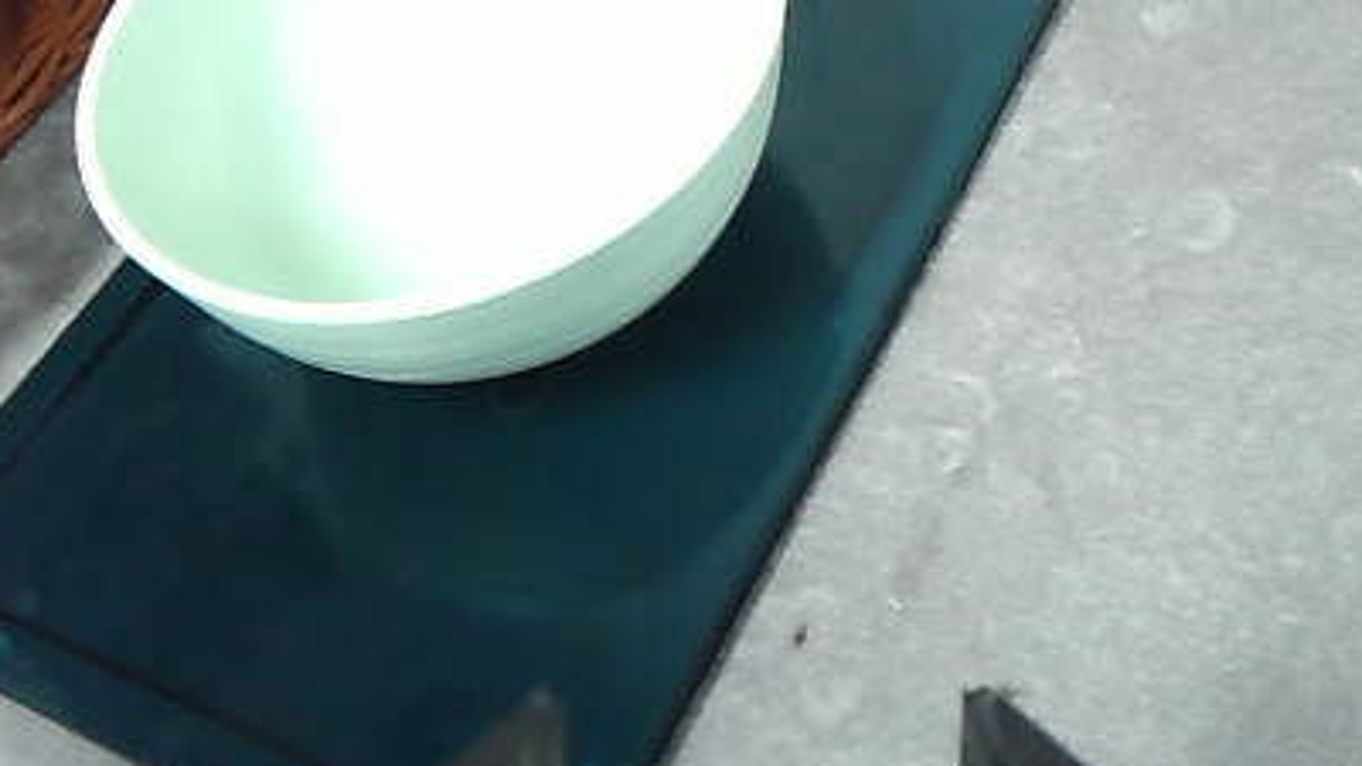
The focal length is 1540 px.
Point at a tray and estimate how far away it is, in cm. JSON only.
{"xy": [274, 577], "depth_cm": 29.5}
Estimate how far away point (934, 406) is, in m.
0.30
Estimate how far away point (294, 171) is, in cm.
32.3
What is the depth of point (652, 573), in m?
0.28
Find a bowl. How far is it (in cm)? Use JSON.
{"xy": [427, 107], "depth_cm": 33.5}
